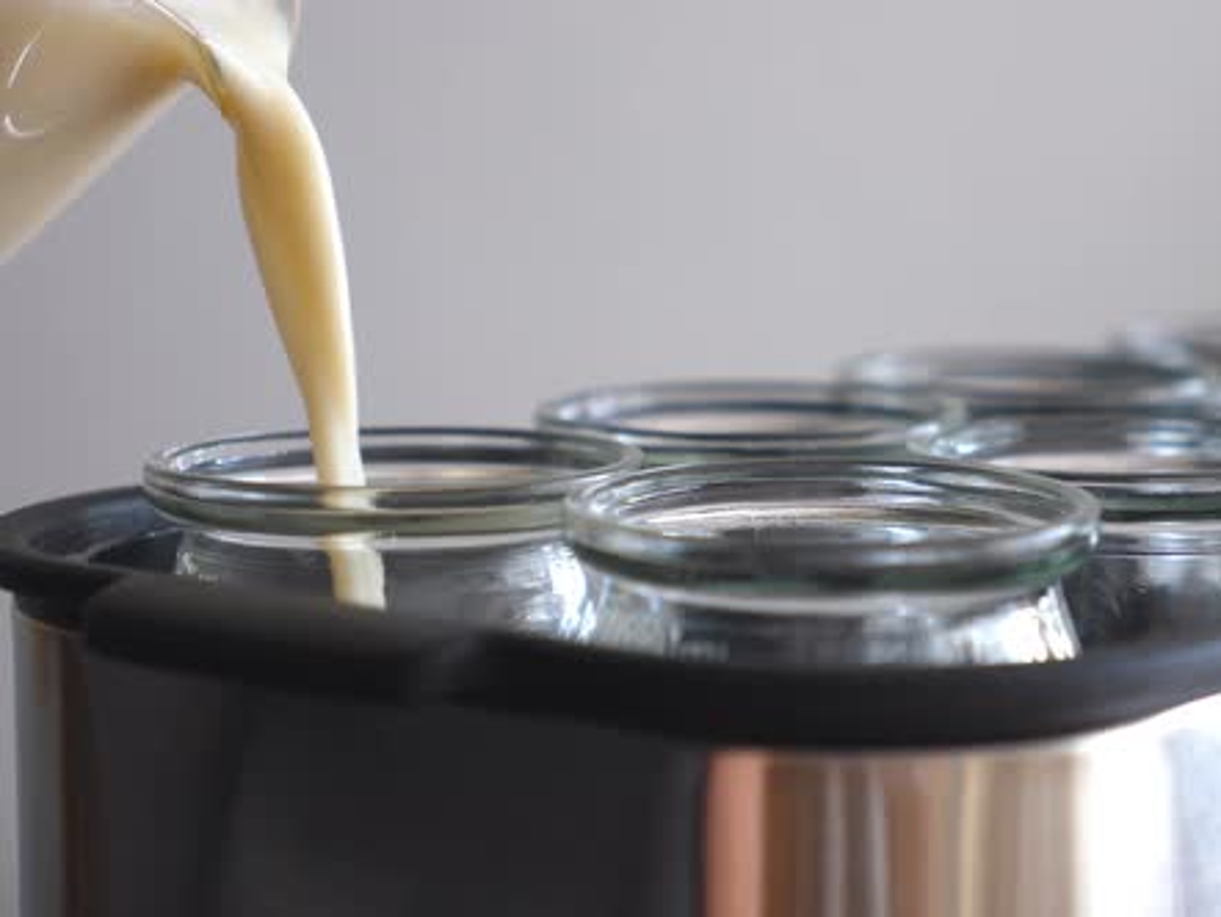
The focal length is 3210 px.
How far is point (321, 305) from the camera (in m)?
0.468
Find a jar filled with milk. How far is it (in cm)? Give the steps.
Position in the image: (393, 523)
Edge pixels: (150, 501), (631, 468)
Span in the image = sqrt((631 - 150)**2 + (501 - 468)**2) = 482 px
Real span ~ 6.7 cm
Depth = focal length * real span / span in the image = 3210 * 6.7 / 482 = 44.6 cm
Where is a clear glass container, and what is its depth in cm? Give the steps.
Position in the image: (832, 564)
Edge pixels: (578, 553), (1075, 564)
Span in the image = sqrt((1075 - 578)**2 + (564 - 553)**2) = 497 px
Real span ~ 6.3 cm
Depth = focal length * real span / span in the image = 3210 * 6.3 / 497 = 40.7 cm
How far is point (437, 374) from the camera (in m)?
0.628
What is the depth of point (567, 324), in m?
0.654
